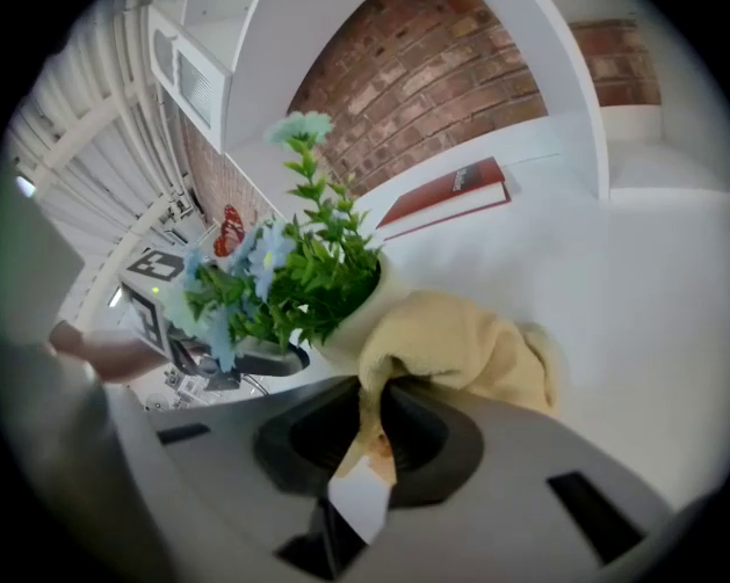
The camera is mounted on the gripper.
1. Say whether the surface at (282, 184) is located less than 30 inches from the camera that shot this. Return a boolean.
true
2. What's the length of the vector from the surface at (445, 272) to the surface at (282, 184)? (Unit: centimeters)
61.4
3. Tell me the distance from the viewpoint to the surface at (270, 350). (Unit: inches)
4.3
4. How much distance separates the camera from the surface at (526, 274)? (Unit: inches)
5.1
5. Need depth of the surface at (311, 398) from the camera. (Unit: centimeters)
7.2
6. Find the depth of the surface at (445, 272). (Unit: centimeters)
20.2
